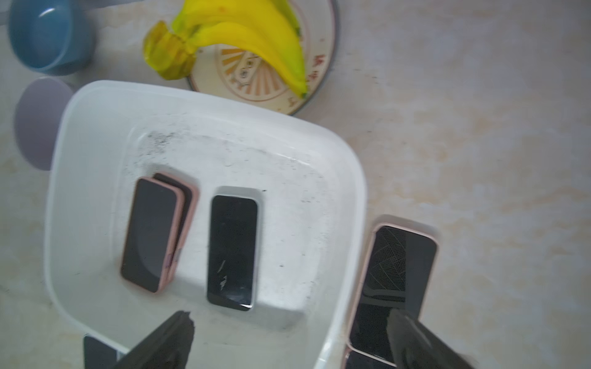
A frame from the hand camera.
To line the gripper up with the white storage box at (134, 129) in its own frame, it must move 0.036 metres up.
For alignment with the pink-cased phone at (165, 177), the direction of travel is left.
With respect to the fingers, the white storage box at (134, 129) is located on the left.
